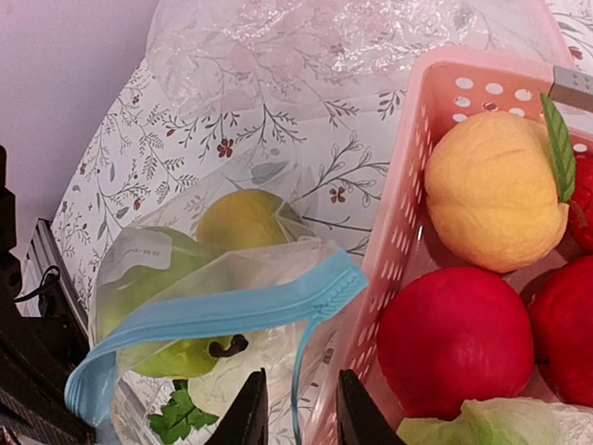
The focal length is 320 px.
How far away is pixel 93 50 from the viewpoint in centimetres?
33.0

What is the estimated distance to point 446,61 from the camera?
116 millimetres

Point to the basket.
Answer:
(408, 213)

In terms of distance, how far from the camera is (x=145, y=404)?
0.245 m

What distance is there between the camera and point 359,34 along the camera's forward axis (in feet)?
0.761

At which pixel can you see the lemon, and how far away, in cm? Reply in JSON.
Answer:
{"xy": [246, 218], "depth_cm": 16.1}

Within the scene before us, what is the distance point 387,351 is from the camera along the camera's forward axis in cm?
13.2

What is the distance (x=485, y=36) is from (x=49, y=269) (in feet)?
1.816

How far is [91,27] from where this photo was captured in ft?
1.010

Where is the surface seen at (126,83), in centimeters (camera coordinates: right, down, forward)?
(-23.2, -18.5, 35.7)

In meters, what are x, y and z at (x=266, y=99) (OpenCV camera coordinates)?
(-0.027, -0.102, 0.253)

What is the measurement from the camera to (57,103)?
33.1 centimetres

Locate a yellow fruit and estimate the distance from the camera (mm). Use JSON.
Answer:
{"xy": [491, 190], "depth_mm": 110}

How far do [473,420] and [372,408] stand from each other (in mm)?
45

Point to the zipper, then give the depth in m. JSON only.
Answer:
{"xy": [213, 315], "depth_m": 0.064}

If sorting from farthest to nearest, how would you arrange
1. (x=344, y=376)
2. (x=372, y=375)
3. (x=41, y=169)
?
(x=41, y=169) > (x=372, y=375) > (x=344, y=376)

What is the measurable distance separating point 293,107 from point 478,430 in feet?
0.781

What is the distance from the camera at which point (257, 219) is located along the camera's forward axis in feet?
0.531

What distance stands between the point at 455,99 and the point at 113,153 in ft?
1.177

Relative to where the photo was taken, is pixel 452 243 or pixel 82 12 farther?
pixel 82 12

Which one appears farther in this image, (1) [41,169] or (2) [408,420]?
(1) [41,169]
